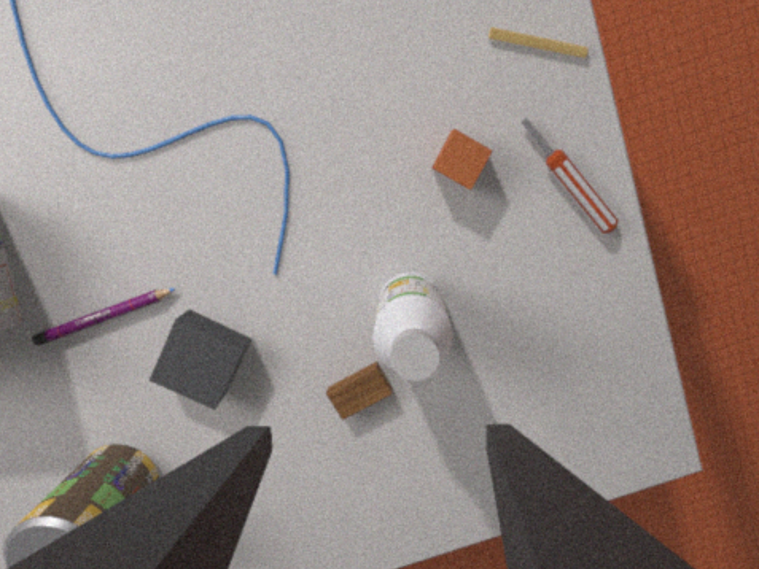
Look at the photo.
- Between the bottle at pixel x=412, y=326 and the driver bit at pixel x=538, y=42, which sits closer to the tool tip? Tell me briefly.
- The nearer one: the bottle.
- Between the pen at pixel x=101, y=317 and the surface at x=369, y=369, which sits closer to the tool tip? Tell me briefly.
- The nearer one: the surface at x=369, y=369.
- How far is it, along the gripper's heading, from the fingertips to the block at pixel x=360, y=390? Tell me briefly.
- 345 millimetres in the pointing direction.
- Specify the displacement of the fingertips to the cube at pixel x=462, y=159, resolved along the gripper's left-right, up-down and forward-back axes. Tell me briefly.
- 41 millimetres right, 60 millimetres up and 335 millimetres forward, gripper frame.
